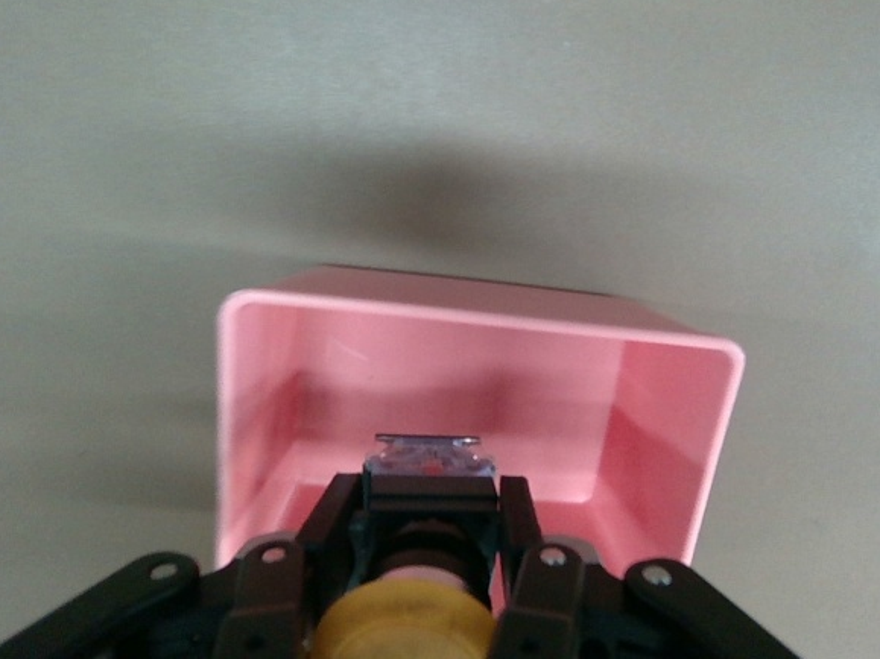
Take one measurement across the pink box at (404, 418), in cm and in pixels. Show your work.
True size ≈ 14.5 cm
Edges: (220, 414), (726, 426)
Size in pixels = √((726 - 220)² + (426 - 414)²) = 506 px
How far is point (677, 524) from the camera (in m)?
0.192
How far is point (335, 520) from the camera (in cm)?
13.4
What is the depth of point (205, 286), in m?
0.223
